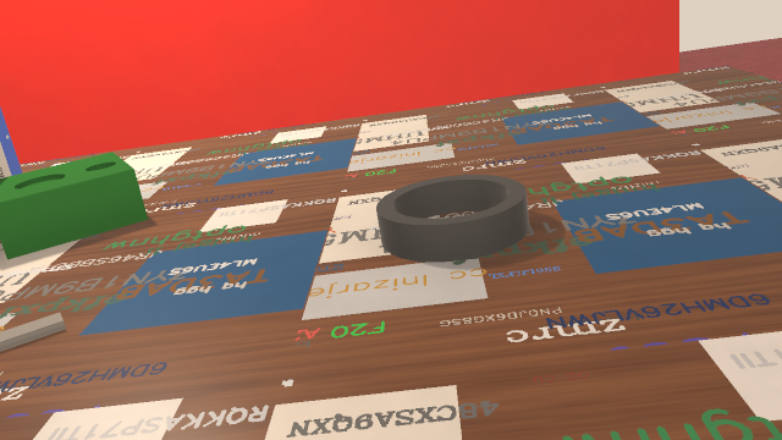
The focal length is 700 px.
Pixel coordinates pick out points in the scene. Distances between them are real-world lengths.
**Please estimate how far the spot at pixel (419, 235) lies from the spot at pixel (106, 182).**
29.4 cm

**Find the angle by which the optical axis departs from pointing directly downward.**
71°

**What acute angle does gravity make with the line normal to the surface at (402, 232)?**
90°

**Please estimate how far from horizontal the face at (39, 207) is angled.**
90°

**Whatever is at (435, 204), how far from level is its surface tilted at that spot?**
90°

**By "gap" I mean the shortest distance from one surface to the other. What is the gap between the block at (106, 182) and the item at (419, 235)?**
23.1 cm

